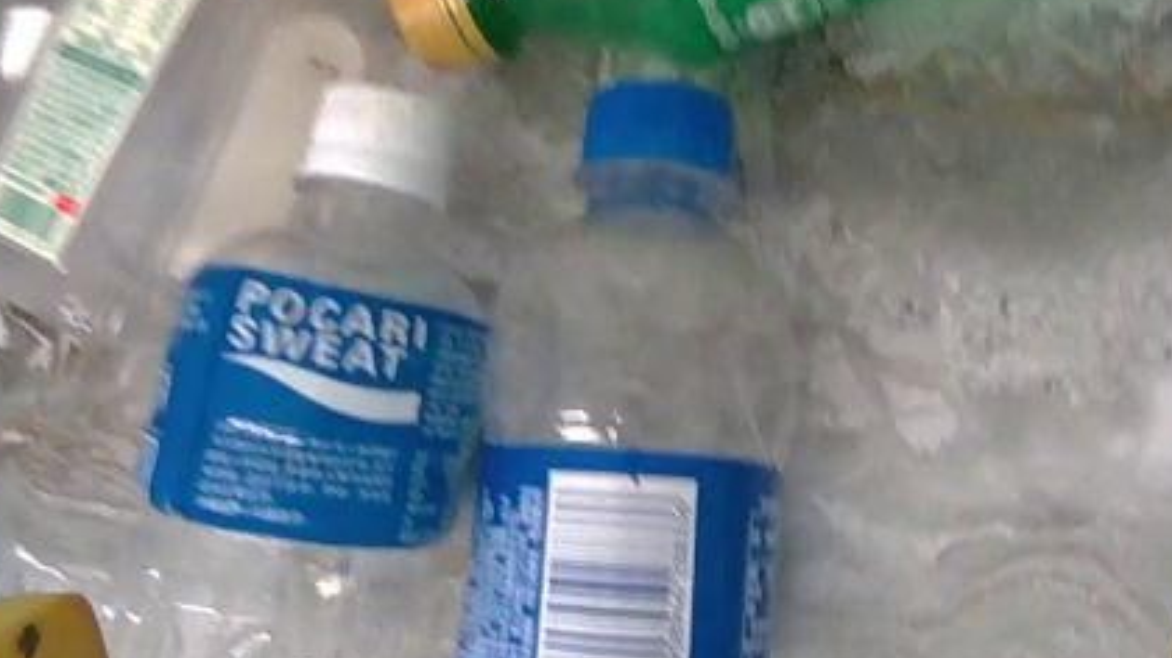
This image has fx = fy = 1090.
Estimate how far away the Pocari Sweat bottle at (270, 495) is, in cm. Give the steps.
Actual span ≈ 5.5 cm
Edge pixels: (150, 474), (446, 527)
Apparent span = √((446 - 150)² + (527 - 474)²) = 301 px
Distance from the camera = focal length · actual span / apparent span = 1090 · 5.5 / 301 = 19.9 cm
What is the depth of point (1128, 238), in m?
0.212
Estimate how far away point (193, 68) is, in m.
0.225
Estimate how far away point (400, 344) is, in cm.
20.3
